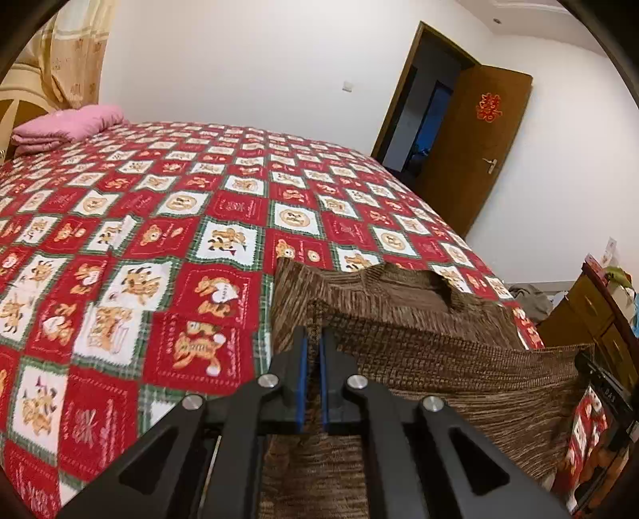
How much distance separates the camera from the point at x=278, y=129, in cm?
180.0 cm
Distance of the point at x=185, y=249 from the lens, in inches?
10.7 in
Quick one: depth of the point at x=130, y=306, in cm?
19.1 cm
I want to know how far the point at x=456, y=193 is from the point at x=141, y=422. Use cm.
266.7 cm
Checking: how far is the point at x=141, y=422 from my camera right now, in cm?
12.0 cm
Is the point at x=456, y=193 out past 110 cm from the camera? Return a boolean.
true
